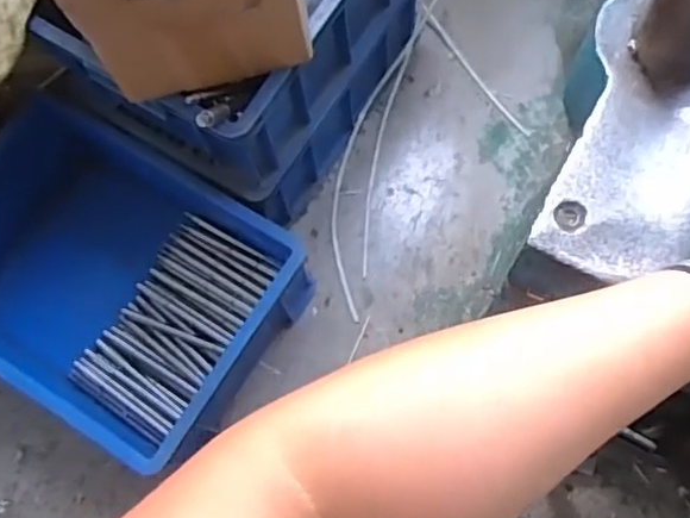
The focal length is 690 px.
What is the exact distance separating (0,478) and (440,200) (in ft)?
2.14

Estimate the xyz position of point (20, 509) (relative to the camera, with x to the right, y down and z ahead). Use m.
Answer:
(-0.386, 0.300, 0.848)

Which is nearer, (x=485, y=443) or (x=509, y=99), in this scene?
(x=485, y=443)

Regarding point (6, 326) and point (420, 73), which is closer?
point (6, 326)

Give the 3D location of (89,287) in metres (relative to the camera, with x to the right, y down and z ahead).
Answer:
(-0.315, 0.036, 0.881)

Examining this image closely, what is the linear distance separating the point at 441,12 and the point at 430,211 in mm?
326

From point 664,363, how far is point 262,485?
0.671 feet

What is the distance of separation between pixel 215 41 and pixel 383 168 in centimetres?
36.5

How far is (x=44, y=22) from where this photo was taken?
0.73m

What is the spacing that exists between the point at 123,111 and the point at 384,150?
340 millimetres

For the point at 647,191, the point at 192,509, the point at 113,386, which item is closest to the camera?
the point at 192,509

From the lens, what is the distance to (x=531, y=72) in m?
0.98

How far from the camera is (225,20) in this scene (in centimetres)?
62.1

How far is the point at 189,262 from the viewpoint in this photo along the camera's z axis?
87.2 cm

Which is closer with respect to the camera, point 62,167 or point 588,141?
point 588,141

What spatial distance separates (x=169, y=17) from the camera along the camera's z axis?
59.3cm

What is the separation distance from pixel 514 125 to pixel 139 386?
598 millimetres

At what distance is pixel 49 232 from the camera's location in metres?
0.92

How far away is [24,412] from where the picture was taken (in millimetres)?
885

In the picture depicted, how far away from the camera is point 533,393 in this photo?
0.996ft

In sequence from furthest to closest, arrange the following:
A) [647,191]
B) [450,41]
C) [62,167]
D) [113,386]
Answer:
[450,41], [62,167], [113,386], [647,191]

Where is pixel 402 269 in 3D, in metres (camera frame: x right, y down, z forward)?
(0.077, 0.014, 0.908)

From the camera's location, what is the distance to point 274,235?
80.1 centimetres
